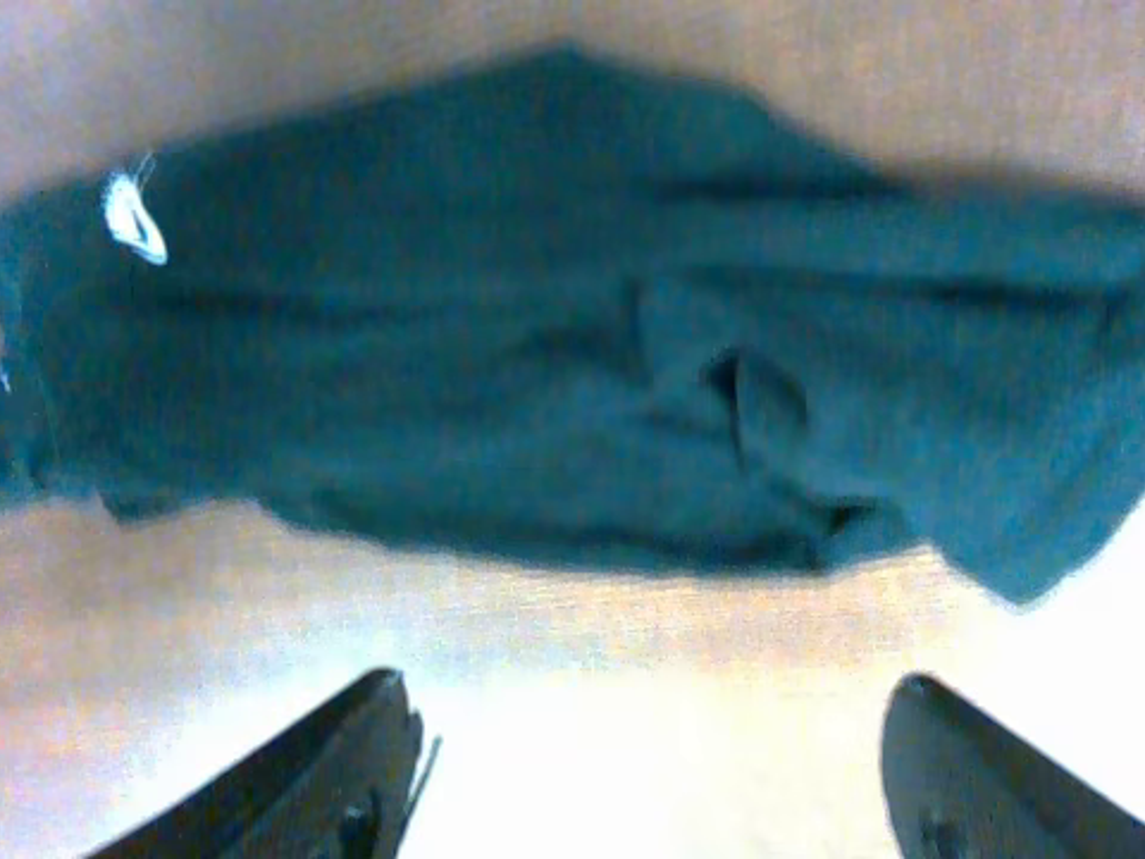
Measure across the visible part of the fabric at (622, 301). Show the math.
True size ~ 18.2 cm
Opposite edges: (606, 569), (637, 69)
Apparent size = sqrt((637 - 606)**2 + (569 - 69)**2) = 501 px
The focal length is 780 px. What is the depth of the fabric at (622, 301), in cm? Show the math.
Distance = focal length * true size / apparent size = 780 * 18.2 / 501 = 28.3 cm
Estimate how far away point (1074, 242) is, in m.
0.224
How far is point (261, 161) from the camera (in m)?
0.324
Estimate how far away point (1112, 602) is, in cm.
23.6
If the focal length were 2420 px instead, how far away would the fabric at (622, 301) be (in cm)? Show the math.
Distance = focal length * true size / apparent size = 2420 * 18.2 / 501 = 87.9 cm
